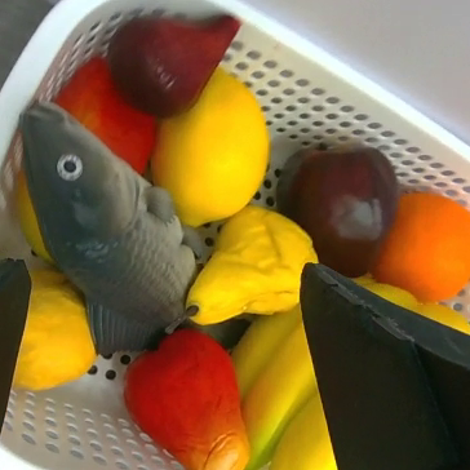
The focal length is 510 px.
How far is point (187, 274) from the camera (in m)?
0.264
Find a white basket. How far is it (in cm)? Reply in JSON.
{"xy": [71, 444], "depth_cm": 22.9}
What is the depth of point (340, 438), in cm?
11.7
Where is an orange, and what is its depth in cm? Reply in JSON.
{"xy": [433, 251], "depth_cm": 31.9}
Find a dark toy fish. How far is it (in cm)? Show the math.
Position in the image: (114, 236)
Endpoints: (46, 247), (163, 189)
Apparent size = sqrt((163 - 46)^2 + (247 - 189)^2) = 131 px
Real size ≈ 6.0 cm
Depth = focal length * real size / apparent size = 510 * 6.0 / 131 = 23.4 cm
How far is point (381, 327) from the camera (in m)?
0.096
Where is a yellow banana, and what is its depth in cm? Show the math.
Position in the image: (283, 385)
Endpoints: (253, 383), (296, 411)
Apparent size = sqrt((296 - 253)^2 + (411 - 383)^2) = 51 px
Real size ≈ 2.7 cm
Depth = focal length * real size / apparent size = 510 * 2.7 / 51 = 27.0 cm
